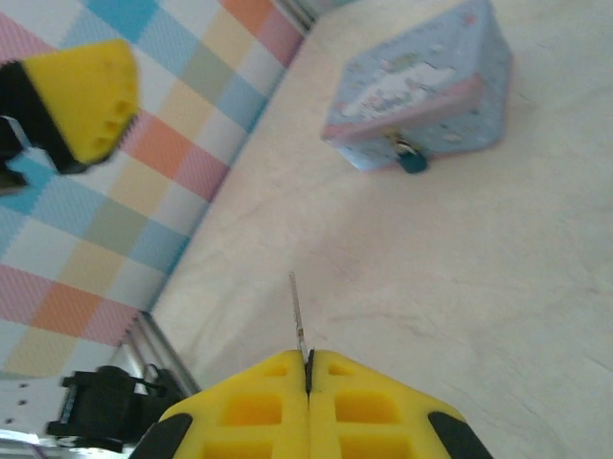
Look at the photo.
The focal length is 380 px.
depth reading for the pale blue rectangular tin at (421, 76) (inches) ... 14.0
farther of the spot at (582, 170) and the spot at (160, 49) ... spot at (160, 49)
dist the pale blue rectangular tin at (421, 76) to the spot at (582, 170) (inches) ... 6.3
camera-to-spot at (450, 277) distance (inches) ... 12.9
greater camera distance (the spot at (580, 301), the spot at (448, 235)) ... spot at (448, 235)
